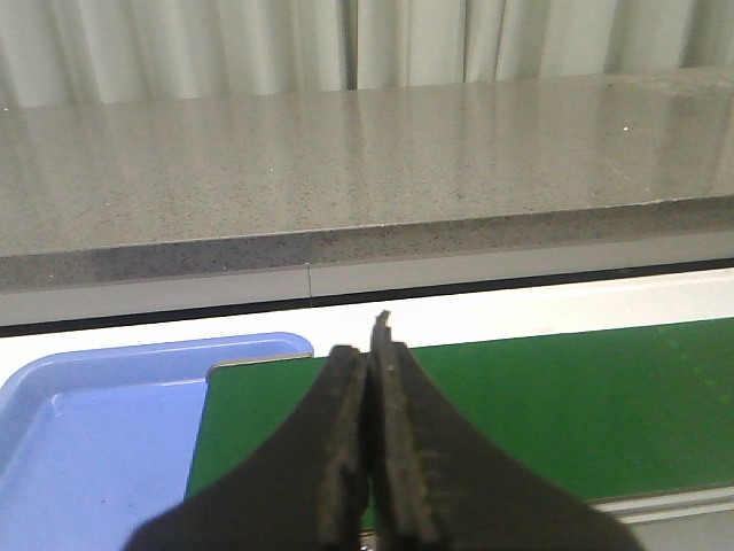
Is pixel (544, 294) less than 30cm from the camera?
No.
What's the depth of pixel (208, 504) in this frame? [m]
0.062m.
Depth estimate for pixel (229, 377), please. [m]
0.418m.
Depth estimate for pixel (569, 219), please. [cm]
59.7cm.
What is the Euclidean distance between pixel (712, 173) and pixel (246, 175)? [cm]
55.9cm.
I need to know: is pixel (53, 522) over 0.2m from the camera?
Yes.
